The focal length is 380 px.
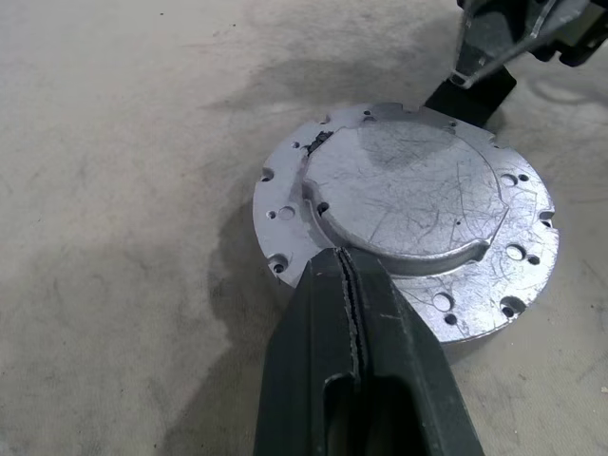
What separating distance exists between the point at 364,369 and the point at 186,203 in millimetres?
137

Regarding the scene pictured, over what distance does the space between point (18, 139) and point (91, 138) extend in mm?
42

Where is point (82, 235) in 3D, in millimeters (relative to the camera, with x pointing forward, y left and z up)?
(164, 101, -3)

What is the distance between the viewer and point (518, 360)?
130 millimetres

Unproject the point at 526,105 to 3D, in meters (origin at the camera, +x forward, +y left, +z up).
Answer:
(0.225, -0.134, 0.075)

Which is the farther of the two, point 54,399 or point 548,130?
point 548,130

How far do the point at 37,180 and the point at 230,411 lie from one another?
15.5 centimetres

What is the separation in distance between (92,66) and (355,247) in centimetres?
24.4

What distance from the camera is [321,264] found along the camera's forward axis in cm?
9.1

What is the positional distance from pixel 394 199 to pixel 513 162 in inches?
1.99

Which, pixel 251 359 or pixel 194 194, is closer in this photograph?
pixel 251 359

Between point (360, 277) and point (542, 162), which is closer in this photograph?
point (360, 277)

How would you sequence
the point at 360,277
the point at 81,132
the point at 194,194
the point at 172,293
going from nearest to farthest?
the point at 360,277
the point at 172,293
the point at 194,194
the point at 81,132

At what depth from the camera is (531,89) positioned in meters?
0.235

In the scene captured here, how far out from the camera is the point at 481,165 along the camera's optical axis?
0.127 meters

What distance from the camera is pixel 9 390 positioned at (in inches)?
4.92

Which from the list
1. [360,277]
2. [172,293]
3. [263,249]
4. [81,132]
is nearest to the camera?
[360,277]

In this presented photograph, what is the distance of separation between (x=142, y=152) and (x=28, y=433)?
133 mm

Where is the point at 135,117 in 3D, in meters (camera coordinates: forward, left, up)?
(0.215, 0.101, 0.065)

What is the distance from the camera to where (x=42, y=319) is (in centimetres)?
14.0

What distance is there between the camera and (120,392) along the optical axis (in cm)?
12.5

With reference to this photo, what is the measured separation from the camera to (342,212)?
11.4 centimetres

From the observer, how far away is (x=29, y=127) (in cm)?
21.1
